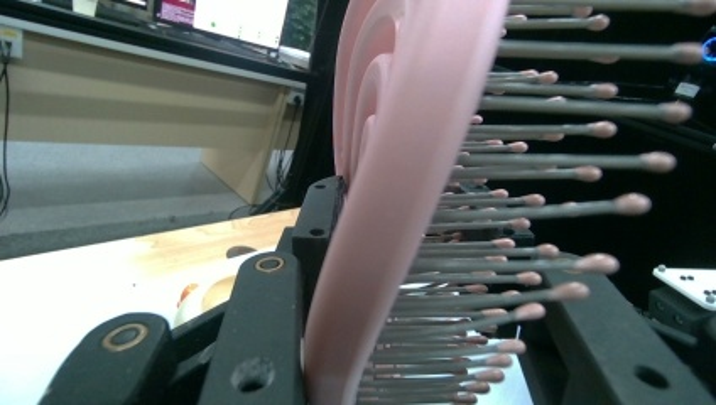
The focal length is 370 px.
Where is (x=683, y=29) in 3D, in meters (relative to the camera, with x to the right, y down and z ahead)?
(0.789, -0.420, 0.884)

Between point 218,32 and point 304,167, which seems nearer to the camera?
point 304,167

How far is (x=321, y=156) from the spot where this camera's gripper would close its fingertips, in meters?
1.455

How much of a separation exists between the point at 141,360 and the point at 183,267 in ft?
1.331

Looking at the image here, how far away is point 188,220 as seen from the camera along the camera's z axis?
1676mm

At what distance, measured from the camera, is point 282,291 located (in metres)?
0.068

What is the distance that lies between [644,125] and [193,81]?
1.539 m

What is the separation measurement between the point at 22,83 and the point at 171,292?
1.202 m

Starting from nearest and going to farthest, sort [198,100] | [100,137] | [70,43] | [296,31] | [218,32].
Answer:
1. [70,43]
2. [100,137]
3. [198,100]
4. [218,32]
5. [296,31]

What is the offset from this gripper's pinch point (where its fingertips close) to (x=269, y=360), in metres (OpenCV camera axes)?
(-0.023, 0.021, -0.059)

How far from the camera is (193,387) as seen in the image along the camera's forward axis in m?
0.062

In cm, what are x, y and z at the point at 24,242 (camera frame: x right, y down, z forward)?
(-114.4, 13.6, 124.7)

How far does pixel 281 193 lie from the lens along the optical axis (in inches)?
67.14

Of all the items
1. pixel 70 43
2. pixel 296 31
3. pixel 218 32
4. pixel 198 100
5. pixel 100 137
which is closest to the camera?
pixel 70 43

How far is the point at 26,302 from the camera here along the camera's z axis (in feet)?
1.049

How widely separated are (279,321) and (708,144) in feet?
3.917

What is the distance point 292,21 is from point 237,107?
0.776 m

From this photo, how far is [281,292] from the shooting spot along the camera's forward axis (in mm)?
67

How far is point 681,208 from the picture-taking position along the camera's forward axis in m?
0.960

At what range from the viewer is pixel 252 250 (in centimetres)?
50.0

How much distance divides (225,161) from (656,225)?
1913mm

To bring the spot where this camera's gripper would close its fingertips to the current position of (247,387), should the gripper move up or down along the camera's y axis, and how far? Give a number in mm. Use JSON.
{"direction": "down", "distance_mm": 24}

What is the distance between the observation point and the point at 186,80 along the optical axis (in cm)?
145.2

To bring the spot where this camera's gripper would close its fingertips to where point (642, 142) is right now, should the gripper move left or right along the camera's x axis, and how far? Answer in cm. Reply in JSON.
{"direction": "right", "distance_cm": 74.3}

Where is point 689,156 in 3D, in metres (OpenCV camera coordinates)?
(0.840, -0.118, 0.920)

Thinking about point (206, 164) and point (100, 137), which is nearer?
point (100, 137)

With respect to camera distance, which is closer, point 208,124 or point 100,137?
point 100,137
